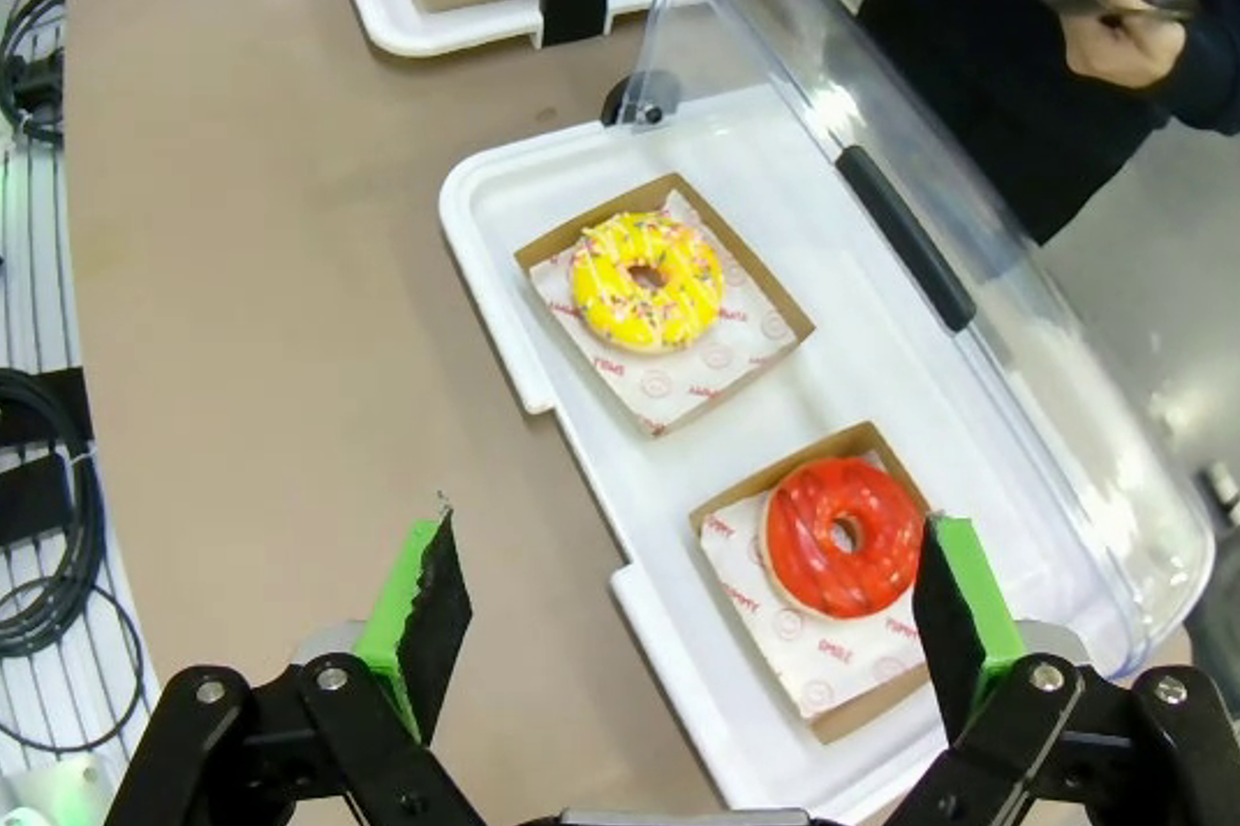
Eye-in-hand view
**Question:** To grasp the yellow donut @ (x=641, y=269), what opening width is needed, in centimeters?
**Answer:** Just about 9.5 cm.

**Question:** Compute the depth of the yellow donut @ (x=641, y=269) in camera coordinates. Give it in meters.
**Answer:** Looks like 0.510 m.

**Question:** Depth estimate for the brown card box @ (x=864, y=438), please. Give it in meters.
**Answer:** That's 0.480 m.

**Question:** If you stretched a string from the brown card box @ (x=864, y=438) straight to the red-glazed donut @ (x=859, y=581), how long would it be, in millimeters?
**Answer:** Close to 87 mm.

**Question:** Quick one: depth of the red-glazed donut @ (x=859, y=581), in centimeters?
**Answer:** 43.2 cm, roughly.

